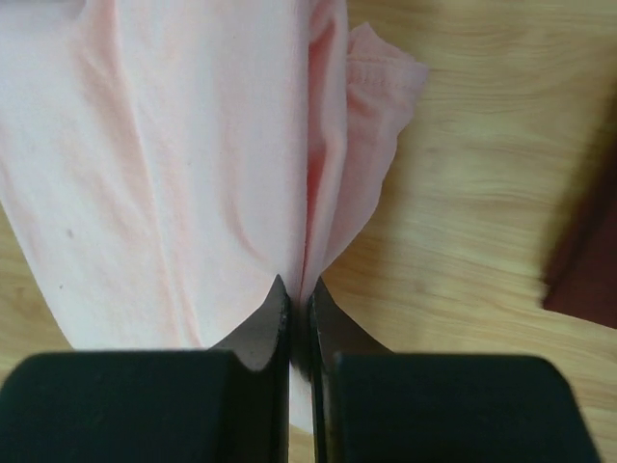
- Give the depth of the surface at (545, 48) relative to the camera.
- 158 mm
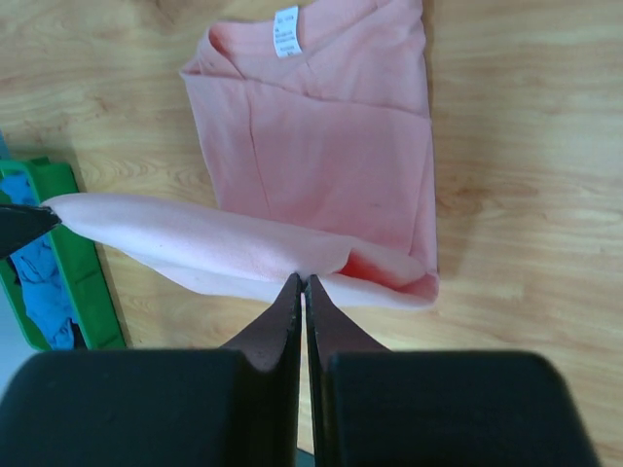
- Give the depth of the surface at (38, 164) relative to the camera.
- 531 mm
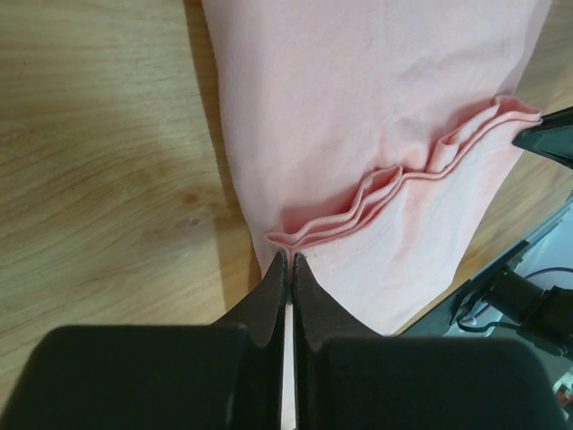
- Give the depth of the surface at (155, 31) relative to the camera.
- 97 mm
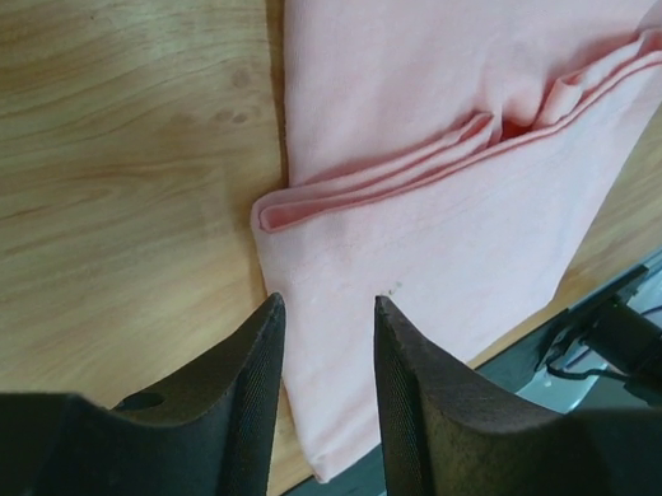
- Give the depth of the surface at (297, 396) relative to the camera.
- 222 mm
